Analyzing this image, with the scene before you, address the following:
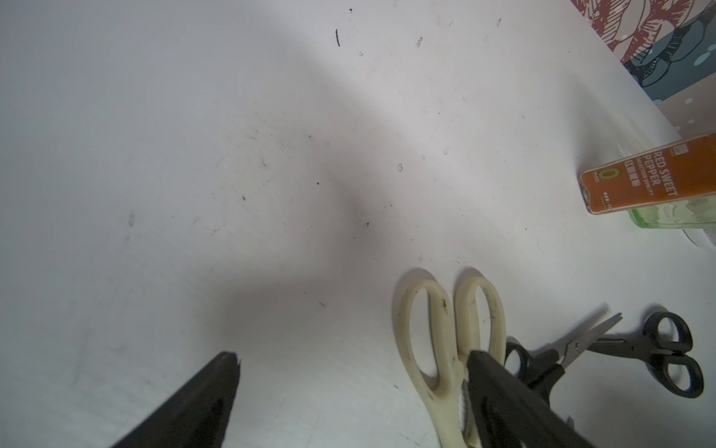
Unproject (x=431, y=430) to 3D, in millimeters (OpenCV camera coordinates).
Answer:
(47, 120, 152)

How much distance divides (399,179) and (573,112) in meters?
0.251

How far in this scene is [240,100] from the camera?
14.7 cm

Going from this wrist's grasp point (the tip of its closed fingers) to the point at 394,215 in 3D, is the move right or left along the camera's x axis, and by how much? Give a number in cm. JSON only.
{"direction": "right", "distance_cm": 2.8}

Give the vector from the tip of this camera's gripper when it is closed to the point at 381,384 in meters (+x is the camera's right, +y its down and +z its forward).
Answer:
(0.016, 0.039, 0.050)

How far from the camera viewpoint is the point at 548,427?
61 millimetres

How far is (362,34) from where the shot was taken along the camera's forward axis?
190 mm

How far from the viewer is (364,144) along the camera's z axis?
172mm

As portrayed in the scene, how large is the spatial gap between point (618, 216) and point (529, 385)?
0.720 feet

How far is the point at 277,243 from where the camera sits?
0.139 meters

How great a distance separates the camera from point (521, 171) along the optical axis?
0.745 feet

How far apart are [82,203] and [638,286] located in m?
0.449

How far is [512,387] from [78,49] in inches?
8.88

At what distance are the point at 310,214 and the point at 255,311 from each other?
0.057m

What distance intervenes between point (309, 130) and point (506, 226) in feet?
0.563

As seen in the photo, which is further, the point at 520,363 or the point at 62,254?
the point at 520,363

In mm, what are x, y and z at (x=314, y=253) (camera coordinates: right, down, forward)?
(-23, 19, 146)

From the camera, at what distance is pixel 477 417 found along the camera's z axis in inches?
3.48

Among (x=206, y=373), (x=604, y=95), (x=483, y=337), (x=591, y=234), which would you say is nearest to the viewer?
(x=206, y=373)

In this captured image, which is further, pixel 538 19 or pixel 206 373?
pixel 538 19

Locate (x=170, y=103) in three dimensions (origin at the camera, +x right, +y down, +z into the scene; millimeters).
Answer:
(-97, -57, 133)

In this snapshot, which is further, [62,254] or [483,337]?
[483,337]

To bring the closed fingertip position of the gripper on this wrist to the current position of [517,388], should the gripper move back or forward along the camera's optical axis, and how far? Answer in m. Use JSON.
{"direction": "back", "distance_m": 0.022}

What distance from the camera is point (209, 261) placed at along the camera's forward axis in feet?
0.414

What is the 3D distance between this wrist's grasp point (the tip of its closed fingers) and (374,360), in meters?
0.059

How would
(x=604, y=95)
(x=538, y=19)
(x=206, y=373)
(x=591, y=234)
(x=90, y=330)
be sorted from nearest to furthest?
1. (x=206, y=373)
2. (x=90, y=330)
3. (x=591, y=234)
4. (x=538, y=19)
5. (x=604, y=95)

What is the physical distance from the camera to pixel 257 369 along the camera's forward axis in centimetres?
12.5
